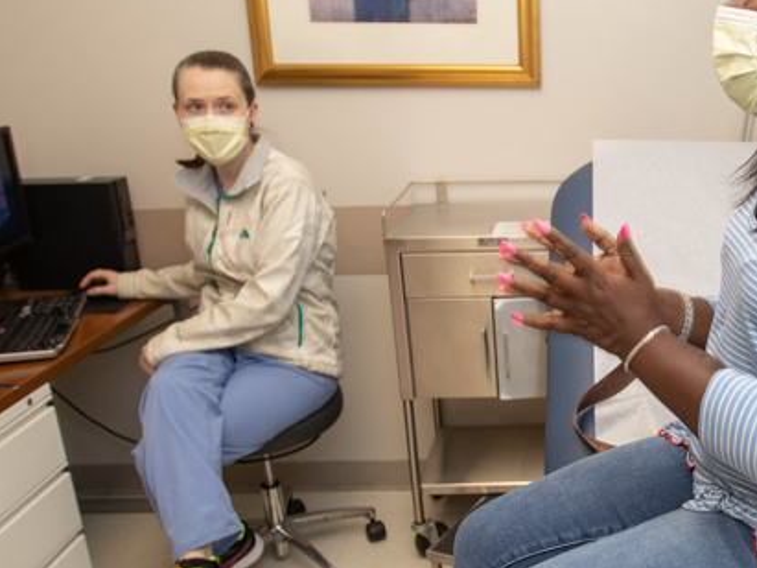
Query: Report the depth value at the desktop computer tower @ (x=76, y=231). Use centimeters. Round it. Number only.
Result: 292
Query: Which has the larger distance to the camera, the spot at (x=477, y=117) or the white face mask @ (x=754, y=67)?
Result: spot at (x=477, y=117)
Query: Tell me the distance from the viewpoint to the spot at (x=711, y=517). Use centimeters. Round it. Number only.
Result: 162
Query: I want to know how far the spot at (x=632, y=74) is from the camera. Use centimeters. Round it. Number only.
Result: 296
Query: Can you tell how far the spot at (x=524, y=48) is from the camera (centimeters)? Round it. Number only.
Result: 293
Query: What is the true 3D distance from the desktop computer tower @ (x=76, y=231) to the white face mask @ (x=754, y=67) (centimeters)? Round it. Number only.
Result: 188
